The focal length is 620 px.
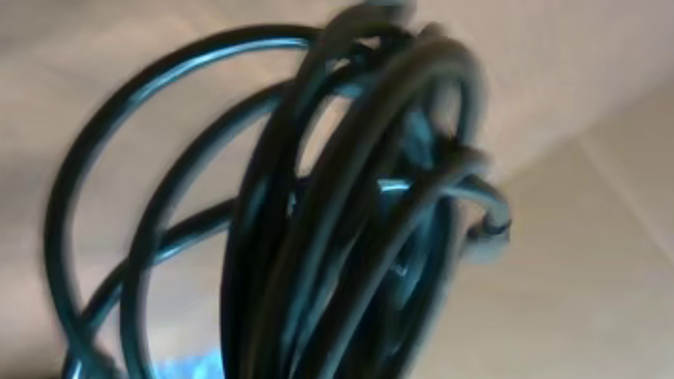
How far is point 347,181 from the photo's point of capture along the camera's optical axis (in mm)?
88

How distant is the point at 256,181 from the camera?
9.3cm

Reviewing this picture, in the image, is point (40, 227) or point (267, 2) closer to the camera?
point (267, 2)

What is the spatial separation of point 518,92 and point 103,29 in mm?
396

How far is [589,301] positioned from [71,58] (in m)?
0.785

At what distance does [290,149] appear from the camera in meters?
0.094

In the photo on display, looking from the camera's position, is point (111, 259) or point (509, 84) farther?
point (509, 84)

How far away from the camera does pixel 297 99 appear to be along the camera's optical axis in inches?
3.71

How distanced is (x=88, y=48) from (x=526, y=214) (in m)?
0.760

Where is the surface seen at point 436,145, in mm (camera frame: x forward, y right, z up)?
(100, 15, 7)

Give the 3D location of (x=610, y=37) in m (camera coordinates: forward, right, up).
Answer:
(0.514, 0.212, 0.119)

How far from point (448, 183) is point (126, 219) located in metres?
0.245

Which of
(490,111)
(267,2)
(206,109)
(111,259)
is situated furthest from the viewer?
(490,111)

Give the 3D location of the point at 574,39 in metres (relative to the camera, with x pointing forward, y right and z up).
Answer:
(0.466, 0.167, 0.107)

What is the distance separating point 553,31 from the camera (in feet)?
1.394

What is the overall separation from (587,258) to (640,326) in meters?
0.103

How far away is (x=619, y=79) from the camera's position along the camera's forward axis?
690mm

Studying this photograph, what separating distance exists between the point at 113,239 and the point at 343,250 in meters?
0.257

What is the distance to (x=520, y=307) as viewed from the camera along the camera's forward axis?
0.852 metres

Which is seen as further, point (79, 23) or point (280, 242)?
point (79, 23)

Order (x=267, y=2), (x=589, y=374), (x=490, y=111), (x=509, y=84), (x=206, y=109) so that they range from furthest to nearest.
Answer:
(x=589, y=374) → (x=490, y=111) → (x=509, y=84) → (x=206, y=109) → (x=267, y=2)

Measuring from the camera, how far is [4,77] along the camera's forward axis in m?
0.173

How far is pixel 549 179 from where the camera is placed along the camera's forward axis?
861 mm
